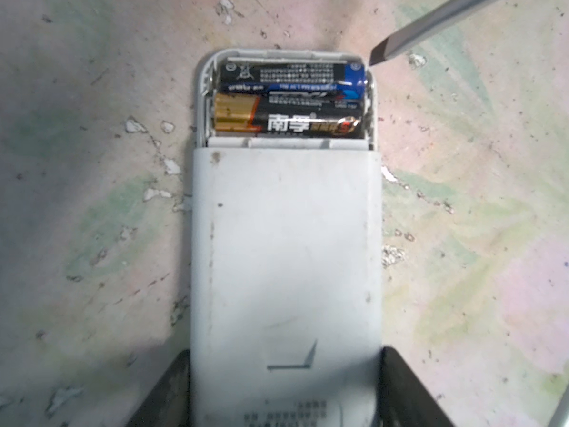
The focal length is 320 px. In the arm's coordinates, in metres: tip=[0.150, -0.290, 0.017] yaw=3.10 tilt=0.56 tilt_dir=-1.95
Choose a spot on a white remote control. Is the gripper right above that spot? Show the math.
White remote control: pixel (285, 250)
Going straight down, the gripper lands at: (282, 363)
Offset right in the picture: about -0.001 m
Offset up in the picture: about 0.032 m
Picture right, in the arm's axes = (cos(yaw), sin(yaw)) = (cos(3.10), sin(3.10)) = (-0.999, 0.042)
Picture up, in the arm's axes = (-sin(yaw), cos(yaw)) = (-0.042, -0.999)
Move = offset right * picture right + offset up * picture up = -0.001 * (-0.999, 0.042) + 0.032 * (-0.042, -0.999) = (0.000, -0.032) m
New position = tip + move = (0.150, -0.290) + (0.000, -0.032) = (0.150, -0.322) m
Length of the move = sqrt(0.000^2 + (-0.032)^2) = 0.032 m
Lined up (within 0.02 m)? 0.032 >= 0.02, so no
